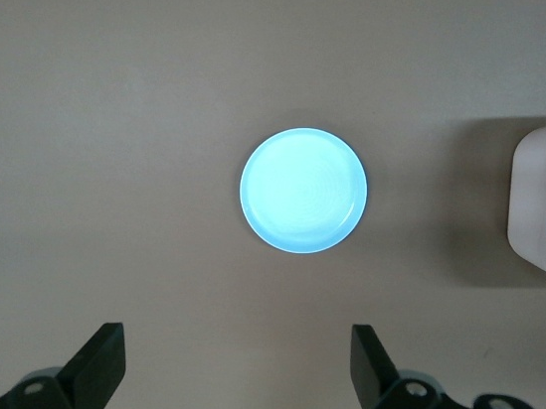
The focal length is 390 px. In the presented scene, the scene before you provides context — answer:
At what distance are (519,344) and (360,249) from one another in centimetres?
30.0

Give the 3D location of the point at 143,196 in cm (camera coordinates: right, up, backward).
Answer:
(-20.1, 1.3, -59.3)

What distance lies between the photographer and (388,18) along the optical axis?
21.59 inches

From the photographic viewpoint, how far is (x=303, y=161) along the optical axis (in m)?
0.57

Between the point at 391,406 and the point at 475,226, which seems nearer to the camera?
the point at 391,406

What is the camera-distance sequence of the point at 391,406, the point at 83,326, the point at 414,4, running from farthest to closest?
the point at 83,326
the point at 414,4
the point at 391,406

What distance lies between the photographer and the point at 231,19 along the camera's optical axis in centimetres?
55.1

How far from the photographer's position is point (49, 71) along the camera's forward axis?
0.57 m

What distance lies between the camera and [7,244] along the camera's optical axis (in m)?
0.61

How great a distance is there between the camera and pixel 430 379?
24.86 inches

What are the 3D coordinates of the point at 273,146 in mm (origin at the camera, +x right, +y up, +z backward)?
(0, 86, -567)

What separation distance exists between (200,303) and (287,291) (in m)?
0.14

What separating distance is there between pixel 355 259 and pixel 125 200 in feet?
1.21

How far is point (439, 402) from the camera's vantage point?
4.00 inches

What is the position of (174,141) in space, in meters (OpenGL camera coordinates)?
(-0.149, 0.096, -0.579)

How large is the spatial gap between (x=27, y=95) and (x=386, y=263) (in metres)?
0.61

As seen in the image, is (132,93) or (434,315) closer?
(132,93)

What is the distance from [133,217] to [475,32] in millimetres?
575

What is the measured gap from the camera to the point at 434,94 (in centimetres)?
56.4

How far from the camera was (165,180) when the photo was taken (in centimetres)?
58.9

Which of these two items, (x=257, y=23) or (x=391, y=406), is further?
(x=257, y=23)

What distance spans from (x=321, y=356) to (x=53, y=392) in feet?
1.89

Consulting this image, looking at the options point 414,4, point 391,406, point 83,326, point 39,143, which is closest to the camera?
point 391,406
